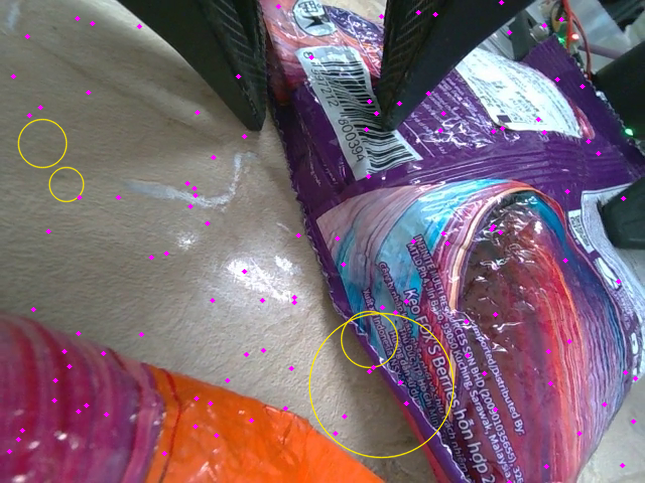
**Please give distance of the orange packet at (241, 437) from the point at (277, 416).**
Best guess: 0.8 centimeters.

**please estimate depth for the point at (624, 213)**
Around 12.5 centimeters.

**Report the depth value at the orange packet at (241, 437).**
It's roughly 5.4 centimeters from the lens.

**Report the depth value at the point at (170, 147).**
Depth: 7.8 centimeters.

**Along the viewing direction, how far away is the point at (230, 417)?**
5.4 centimeters or so.

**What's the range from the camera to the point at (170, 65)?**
8.6 centimeters or so.

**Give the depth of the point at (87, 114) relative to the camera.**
It's roughly 7.1 centimeters from the lens.

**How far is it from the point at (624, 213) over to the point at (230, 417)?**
My estimate is 13.3 centimeters.

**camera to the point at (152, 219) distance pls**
The camera is 7.0 centimeters from the point at (152, 219).

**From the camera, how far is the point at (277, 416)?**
6.1 centimeters or so.

